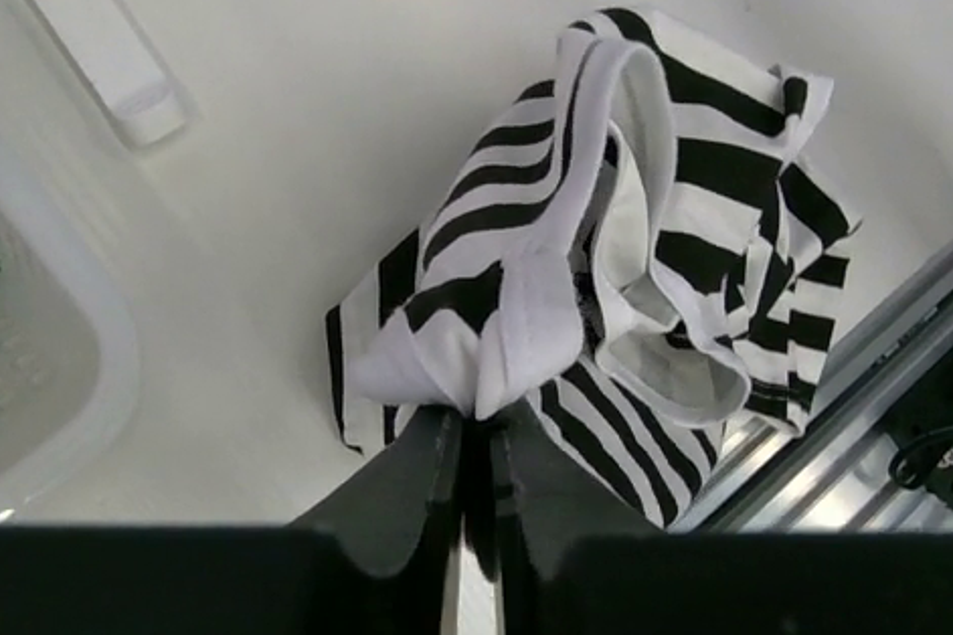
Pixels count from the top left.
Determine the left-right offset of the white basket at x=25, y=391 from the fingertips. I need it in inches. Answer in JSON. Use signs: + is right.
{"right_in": -7.8}

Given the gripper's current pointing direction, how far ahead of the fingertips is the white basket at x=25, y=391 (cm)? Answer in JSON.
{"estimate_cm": 10.3}

